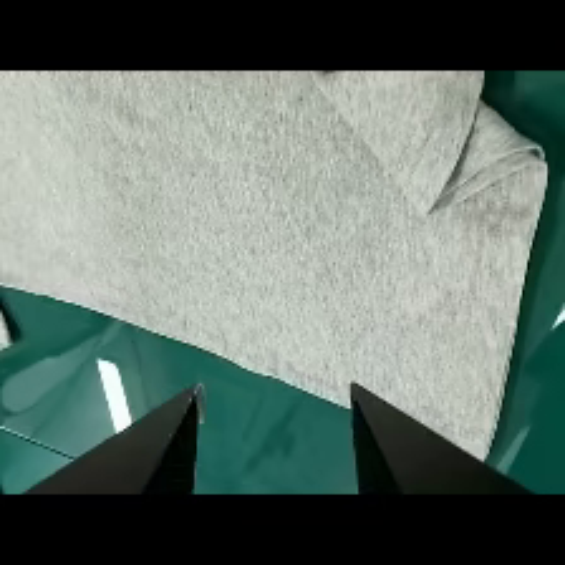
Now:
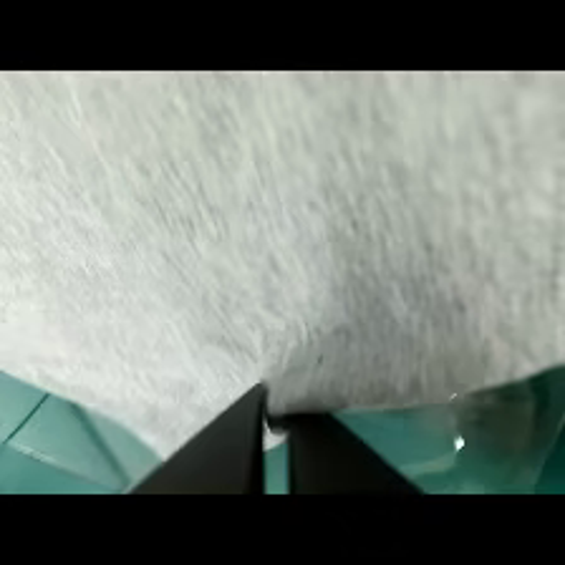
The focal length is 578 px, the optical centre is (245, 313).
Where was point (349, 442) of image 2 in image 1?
on the gripper
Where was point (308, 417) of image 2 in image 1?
on the gripper
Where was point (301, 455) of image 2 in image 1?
on the gripper
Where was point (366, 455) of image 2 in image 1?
on the gripper
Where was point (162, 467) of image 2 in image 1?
on the gripper
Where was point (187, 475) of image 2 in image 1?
on the gripper
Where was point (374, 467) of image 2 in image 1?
on the gripper
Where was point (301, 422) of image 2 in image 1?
on the gripper
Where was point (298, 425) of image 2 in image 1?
on the gripper
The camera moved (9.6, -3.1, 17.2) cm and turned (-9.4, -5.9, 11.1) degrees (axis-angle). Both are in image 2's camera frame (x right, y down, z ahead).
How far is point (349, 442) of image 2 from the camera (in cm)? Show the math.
In image 1: it moves with the camera, so can't triangulate
Estimated depth: about 12.4 cm
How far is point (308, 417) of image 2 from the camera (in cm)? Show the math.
In image 1: it moves with the camera, so can't triangulate
Estimated depth: about 13.9 cm
